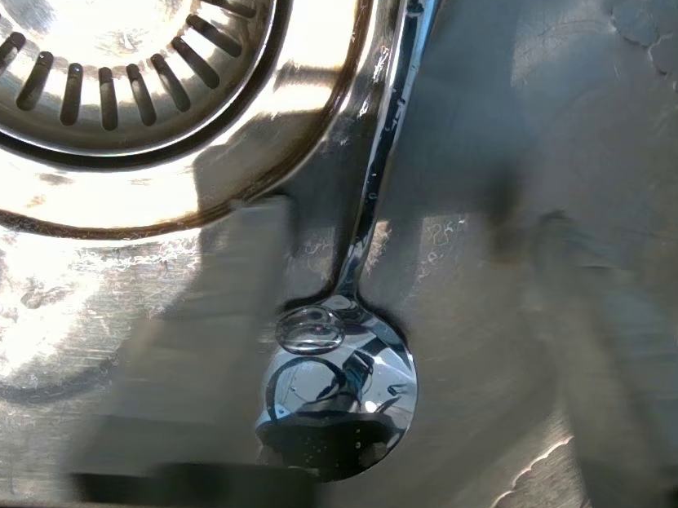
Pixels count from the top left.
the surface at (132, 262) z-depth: 0.136 metres.
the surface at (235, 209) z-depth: 0.131 metres.
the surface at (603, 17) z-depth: 0.116 metres.
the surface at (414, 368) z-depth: 0.153 metres.
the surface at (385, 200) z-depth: 0.134 metres.
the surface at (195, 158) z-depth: 0.127 metres.
